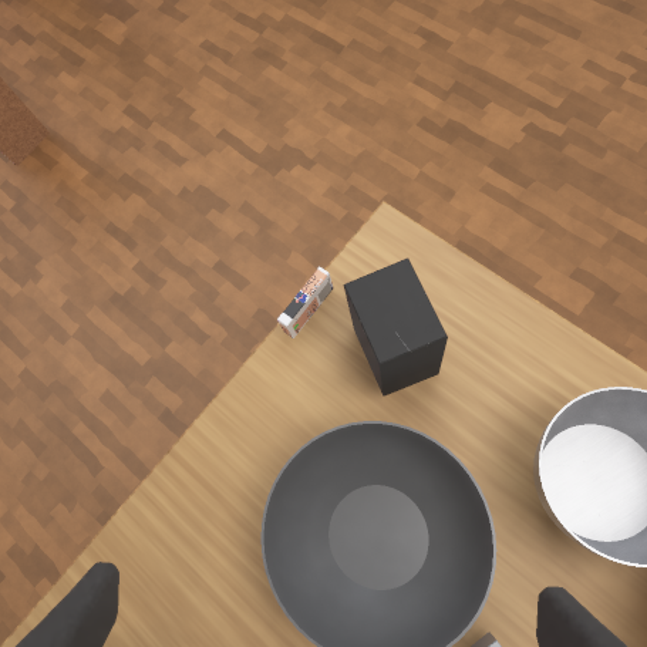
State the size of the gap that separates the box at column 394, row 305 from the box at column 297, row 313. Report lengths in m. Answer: 0.03 meters
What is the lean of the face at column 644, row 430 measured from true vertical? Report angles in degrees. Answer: 12°
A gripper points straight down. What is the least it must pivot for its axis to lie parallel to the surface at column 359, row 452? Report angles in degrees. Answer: 40°
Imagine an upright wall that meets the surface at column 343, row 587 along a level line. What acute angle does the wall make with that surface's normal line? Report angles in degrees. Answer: 35°
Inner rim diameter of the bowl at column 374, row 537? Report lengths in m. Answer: 0.13 meters
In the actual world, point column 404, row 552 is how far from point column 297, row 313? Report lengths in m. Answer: 0.18 meters
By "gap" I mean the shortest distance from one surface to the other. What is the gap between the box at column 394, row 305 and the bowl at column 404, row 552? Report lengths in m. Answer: 0.03 meters
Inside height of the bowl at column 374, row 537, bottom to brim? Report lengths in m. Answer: 0.06 meters
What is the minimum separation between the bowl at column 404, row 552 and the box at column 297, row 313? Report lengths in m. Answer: 0.09 meters
